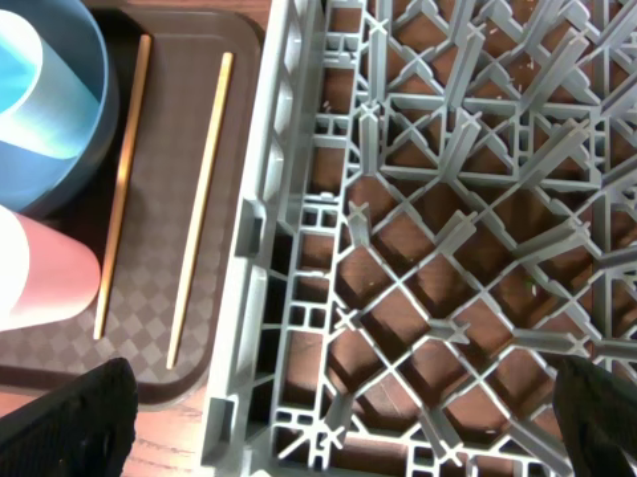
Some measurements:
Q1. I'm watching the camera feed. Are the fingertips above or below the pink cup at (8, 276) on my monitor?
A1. Below.

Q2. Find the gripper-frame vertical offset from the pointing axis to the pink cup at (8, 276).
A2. Down: 4.3 cm.

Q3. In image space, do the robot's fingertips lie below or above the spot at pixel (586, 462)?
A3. Above.

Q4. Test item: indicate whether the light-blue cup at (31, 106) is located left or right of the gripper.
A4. Left.

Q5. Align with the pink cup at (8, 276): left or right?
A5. Left.

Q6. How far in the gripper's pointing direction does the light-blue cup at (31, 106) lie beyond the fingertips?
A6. Roughly 19.1 cm.

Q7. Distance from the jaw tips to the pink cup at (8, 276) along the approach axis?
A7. Roughly 12.5 cm.

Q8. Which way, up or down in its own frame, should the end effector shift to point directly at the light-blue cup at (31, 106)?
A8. Up.

